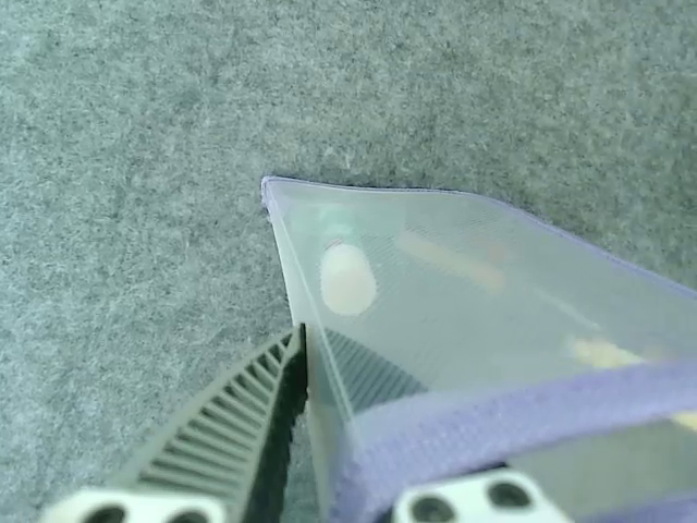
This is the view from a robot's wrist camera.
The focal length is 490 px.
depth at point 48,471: 0.21 meters
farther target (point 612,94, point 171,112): point 612,94
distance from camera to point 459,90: 0.24 meters
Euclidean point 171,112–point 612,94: 0.22 meters
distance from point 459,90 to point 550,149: 0.06 meters
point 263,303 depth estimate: 0.23 meters
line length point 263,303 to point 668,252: 0.22 meters
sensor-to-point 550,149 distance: 0.25 meters
